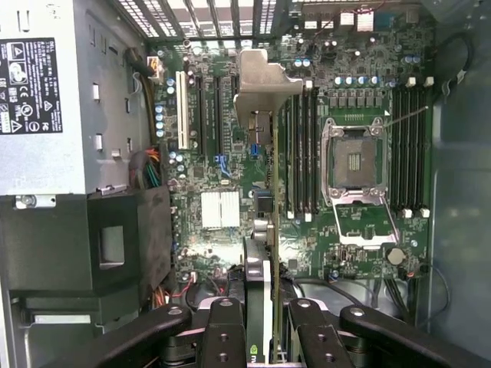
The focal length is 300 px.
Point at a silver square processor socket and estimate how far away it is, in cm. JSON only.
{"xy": [357, 156], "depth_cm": 35.1}
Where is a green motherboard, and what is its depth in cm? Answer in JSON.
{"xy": [218, 164], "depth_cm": 35.5}
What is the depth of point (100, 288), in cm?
22.3
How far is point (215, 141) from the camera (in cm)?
35.3
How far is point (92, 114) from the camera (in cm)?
22.7
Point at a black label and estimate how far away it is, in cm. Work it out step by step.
Pixel: (47, 99)
Edge pixels: (27, 38), (31, 133)
Size in pixels = √((31 − 27)² + (133 − 38)²) = 95 px
Real size ≈ 6.4 cm
Depth = focal length × real size ÷ size in pixels = 300 × 6.4 ÷ 95 = 20.2 cm
